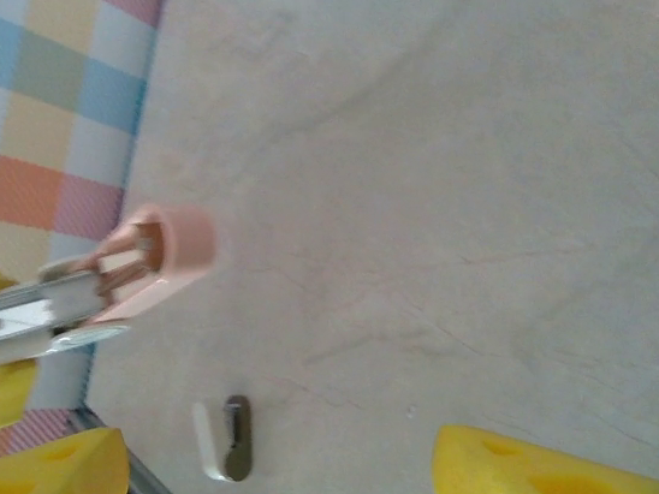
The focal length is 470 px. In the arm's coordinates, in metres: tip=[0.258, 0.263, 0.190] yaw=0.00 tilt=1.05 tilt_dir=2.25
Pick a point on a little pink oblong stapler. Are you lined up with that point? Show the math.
Little pink oblong stapler: pixel (87, 298)
Going straight down, the gripper lands at: (583, 423)
Gap right in the picture ≈ -0.082 m
Gap up in the picture ≈ 0.044 m
Picture right, in the arm's axes = (cos(yaw), sin(yaw)) = (cos(0.00), sin(0.00)) = (1.000, 0.000)
Picture up, in the arm's axes = (-sin(yaw), cos(yaw)) = (0.000, 1.000)
Move = gap right · picture right + gap up · picture up = -0.082 · (1.000, 0.000) + 0.044 · (0.000, 1.000) = (-0.082, 0.044) m
New position = tip + move = (0.258, 0.263) + (-0.082, 0.044) = (0.176, 0.307) m
Distance to move = √((-0.082)² + 0.044²) = 0.093 m
Lined up (within 0.02 m)? 0.093 ≥ 0.02, so no
